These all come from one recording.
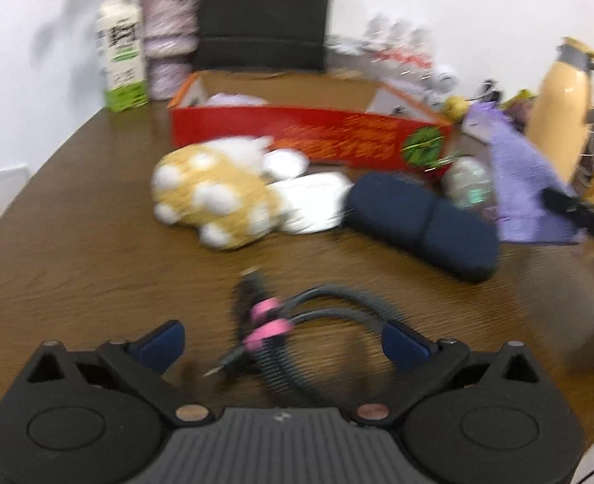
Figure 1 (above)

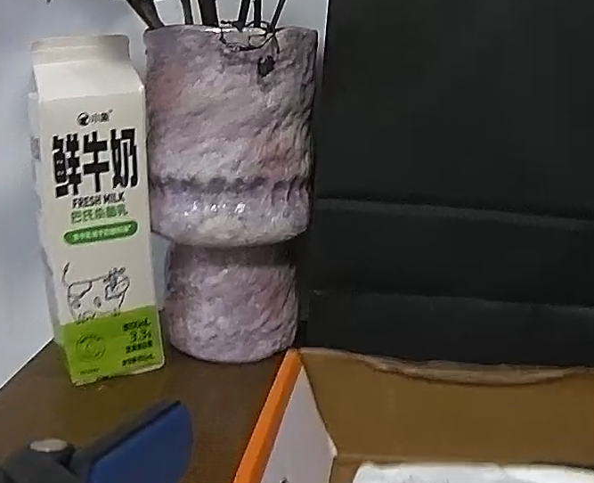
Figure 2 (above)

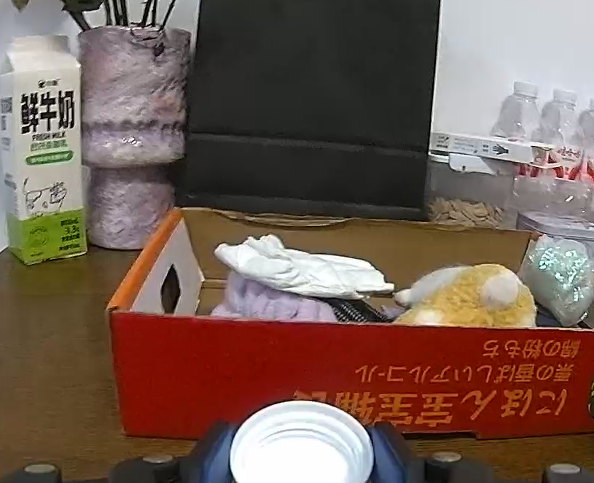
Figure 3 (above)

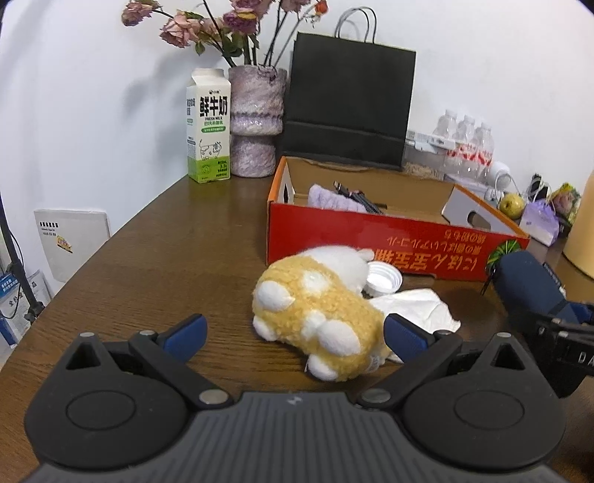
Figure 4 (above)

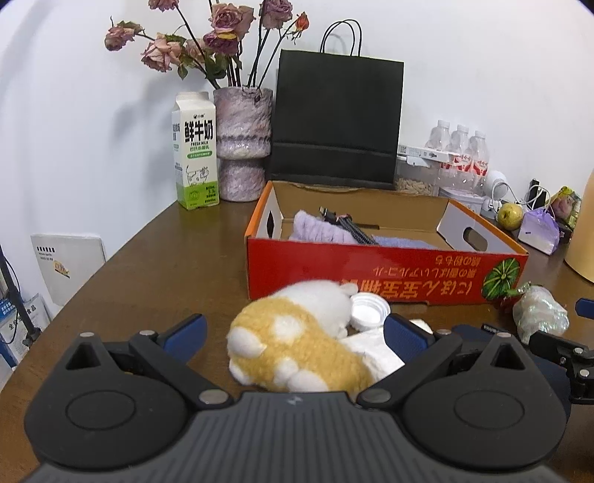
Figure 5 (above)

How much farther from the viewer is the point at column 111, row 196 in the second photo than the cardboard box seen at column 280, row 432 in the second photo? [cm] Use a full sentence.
The additional distance from the camera to the point at column 111, row 196 in the second photo, beyond the cardboard box seen at column 280, row 432 in the second photo, is 14.0 centimeters.
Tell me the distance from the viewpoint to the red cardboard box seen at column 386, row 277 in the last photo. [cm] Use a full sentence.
The estimated depth of the red cardboard box seen at column 386, row 277 in the last photo from the camera is 25.1 centimeters.
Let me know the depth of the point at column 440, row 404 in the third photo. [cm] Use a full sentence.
The distance from the camera to the point at column 440, row 404 in the third photo is 26.0 centimeters.
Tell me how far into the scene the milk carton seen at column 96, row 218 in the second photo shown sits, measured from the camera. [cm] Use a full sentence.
Measured from the camera, the milk carton seen at column 96, row 218 in the second photo shown is 42.3 centimeters away.
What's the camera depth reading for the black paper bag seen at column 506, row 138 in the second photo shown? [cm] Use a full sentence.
Relative to the camera, the black paper bag seen at column 506, row 138 in the second photo shown sits at a depth of 41.1 centimeters.
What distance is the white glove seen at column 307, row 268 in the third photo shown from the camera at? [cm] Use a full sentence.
The range from the camera to the white glove seen at column 307, row 268 in the third photo shown is 33.3 centimeters.
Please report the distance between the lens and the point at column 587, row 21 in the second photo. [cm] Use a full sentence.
The point at column 587, row 21 in the second photo is at a depth of 37.9 centimeters.
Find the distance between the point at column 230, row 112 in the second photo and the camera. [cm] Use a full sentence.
The point at column 230, row 112 in the second photo appears at a camera distance of 42.0 centimeters.
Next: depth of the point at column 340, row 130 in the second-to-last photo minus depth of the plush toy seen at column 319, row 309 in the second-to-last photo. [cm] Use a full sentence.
From the viewpoint, the point at column 340, row 130 in the second-to-last photo is farther than the plush toy seen at column 319, row 309 in the second-to-last photo by approximately 36.3 centimeters.
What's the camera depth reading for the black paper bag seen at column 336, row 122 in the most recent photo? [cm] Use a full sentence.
The depth of the black paper bag seen at column 336, row 122 in the most recent photo is 50.0 centimeters.
